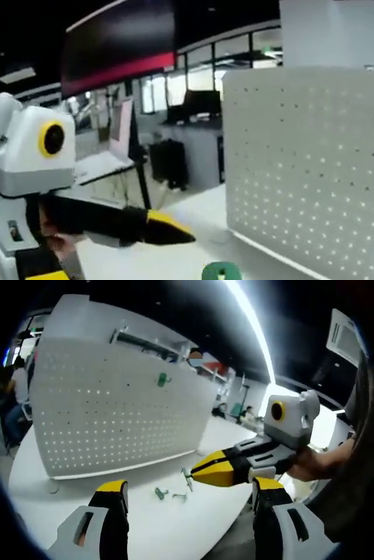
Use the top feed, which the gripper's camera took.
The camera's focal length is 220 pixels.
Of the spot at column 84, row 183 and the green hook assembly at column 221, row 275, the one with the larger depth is the spot at column 84, row 183.
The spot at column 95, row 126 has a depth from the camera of 448.0 centimeters.
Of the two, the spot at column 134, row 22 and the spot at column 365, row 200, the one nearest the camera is the spot at column 365, row 200.
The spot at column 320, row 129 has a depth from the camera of 27.5 centimeters.
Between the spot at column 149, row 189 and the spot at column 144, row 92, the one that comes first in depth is the spot at column 149, row 189.
